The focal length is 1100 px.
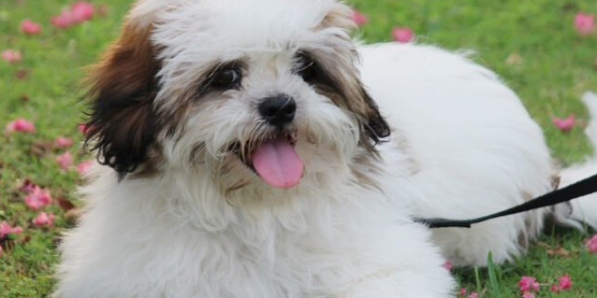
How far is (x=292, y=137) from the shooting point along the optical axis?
10.3ft

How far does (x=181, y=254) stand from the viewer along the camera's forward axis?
340 cm

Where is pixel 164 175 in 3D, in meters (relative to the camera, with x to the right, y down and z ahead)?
(-0.41, 0.08, 3.32)

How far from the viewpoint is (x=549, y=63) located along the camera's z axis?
6.37m

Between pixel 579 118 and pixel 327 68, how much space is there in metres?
2.84

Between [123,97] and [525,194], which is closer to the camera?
[123,97]

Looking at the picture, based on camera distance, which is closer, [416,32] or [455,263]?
[455,263]

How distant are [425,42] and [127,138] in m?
3.51

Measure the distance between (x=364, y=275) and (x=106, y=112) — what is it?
0.97m

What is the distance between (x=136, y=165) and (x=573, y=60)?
388 cm

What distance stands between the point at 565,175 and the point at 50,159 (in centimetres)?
225

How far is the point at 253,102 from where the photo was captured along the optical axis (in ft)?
10.0

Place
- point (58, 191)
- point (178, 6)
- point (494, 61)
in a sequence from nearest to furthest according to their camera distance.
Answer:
point (178, 6) → point (58, 191) → point (494, 61)

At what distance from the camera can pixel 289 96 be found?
306cm

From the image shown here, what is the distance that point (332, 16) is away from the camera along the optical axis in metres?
3.22

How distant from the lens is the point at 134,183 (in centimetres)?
339

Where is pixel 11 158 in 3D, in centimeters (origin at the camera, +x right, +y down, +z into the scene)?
(-129, 4, 491)

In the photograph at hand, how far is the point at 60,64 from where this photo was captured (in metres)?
6.17

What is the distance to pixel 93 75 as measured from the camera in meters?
3.37

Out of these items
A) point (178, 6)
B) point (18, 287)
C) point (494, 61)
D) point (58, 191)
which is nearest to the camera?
point (178, 6)

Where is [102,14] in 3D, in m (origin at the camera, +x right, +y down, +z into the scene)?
(-1.24, -0.85, 6.90)

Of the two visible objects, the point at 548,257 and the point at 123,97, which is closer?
the point at 123,97

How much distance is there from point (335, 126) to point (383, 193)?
0.53m
